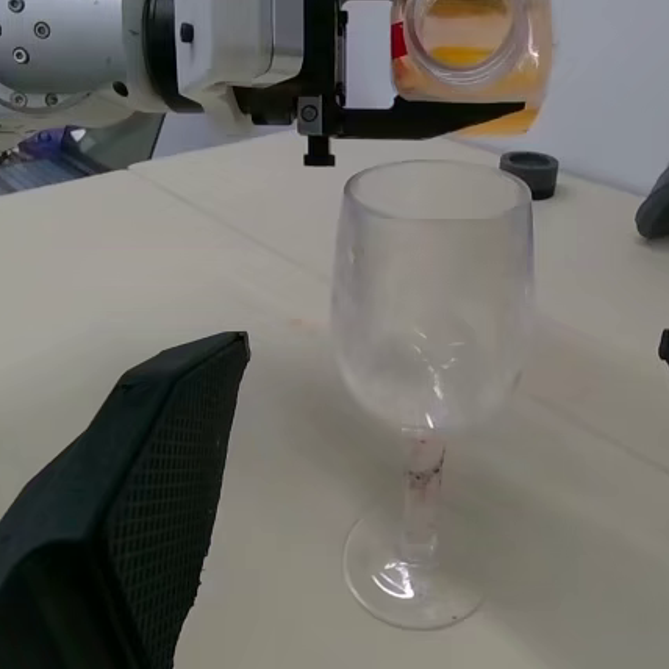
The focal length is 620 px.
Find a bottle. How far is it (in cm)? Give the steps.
Location: (452, 52)
Opposite edges: (391, 44), (552, 44)
Size in pixels = 552 - 391 = 161 px
True size ≈ 5.3 cm
Depth = focal length · true size / size in pixels = 620 · 5.3 / 161 = 20.4 cm
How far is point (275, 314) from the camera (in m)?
0.43
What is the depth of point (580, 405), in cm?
35.5
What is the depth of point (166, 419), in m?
0.07
